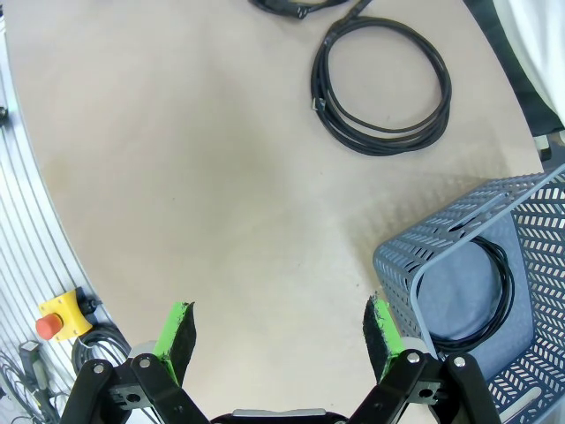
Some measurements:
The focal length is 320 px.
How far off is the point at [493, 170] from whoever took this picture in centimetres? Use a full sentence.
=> From the viewpoint of this photo, the point at [493, 170] is 33.9 centimetres away.
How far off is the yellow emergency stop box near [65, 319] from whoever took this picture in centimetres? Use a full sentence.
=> From the viewpoint of this photo, the yellow emergency stop box near [65, 319] is 42.2 centimetres away.
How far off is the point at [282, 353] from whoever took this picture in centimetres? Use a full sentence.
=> From the viewpoint of this photo, the point at [282, 353] is 34.9 centimetres away.
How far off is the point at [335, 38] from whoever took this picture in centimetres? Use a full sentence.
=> From the viewpoint of this photo, the point at [335, 38] is 30.6 centimetres away.
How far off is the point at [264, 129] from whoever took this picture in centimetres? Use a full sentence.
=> From the viewpoint of this photo, the point at [264, 129] is 32.4 centimetres away.
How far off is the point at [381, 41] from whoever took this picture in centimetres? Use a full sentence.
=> From the viewpoint of this photo, the point at [381, 41] is 31.8 centimetres away.
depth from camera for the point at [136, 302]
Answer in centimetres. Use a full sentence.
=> The distance from the camera to the point at [136, 302] is 33.6 centimetres.
